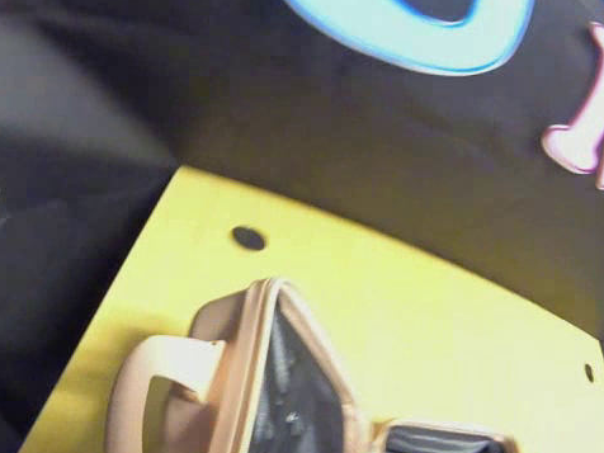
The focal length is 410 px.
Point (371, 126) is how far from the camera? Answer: I'd say 510 mm.
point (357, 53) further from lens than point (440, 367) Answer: no
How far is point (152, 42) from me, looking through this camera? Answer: Close to 420 mm.
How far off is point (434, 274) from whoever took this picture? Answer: Roughly 677 mm.
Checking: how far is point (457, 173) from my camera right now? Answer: Roughly 544 mm from the viewpoint.
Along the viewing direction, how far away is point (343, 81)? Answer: 463 mm.
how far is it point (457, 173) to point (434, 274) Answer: Best guess: 215 mm.
